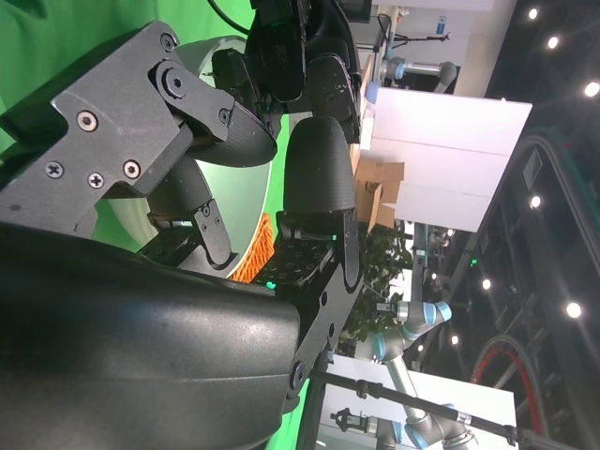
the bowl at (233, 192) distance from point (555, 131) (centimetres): 484
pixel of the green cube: no green cube in view
